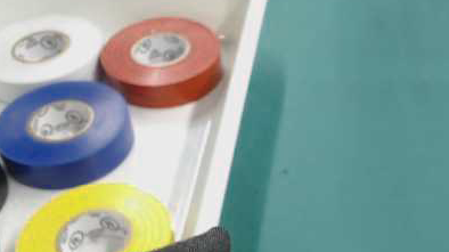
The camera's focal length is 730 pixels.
The span of the red roll at (162, 61) from edge to edge is 7.5 cm.
Comparing the red roll at (162, 61) with the yellow roll at (98, 224), the nearer to the camera is the yellow roll.
The range from the camera to the white tape is 47.4 cm.
Going straight from the red roll at (162, 61) to the yellow roll at (98, 224) covers 13.6 cm.
